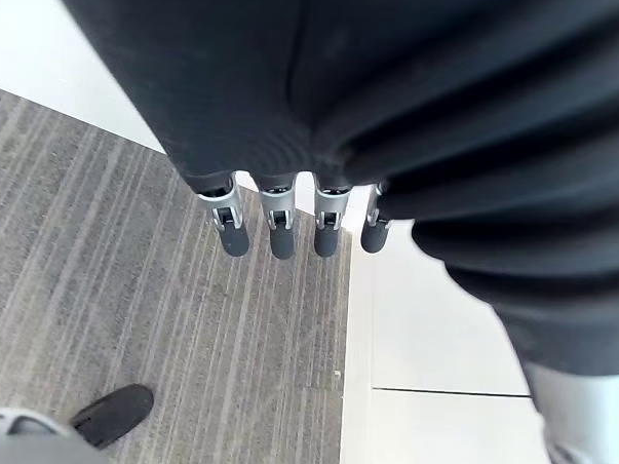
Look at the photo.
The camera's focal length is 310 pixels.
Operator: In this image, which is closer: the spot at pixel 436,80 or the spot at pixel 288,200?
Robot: The spot at pixel 436,80
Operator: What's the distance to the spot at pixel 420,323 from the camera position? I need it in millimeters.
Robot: Roughly 586 mm
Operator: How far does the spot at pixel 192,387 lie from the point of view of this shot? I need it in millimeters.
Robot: Roughly 556 mm
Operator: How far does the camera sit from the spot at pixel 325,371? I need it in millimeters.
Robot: Roughly 697 mm
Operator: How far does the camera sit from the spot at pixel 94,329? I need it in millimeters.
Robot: Roughly 510 mm
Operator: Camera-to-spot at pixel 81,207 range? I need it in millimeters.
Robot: Roughly 560 mm
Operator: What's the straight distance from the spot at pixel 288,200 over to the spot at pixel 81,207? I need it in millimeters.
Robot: Roughly 568 mm
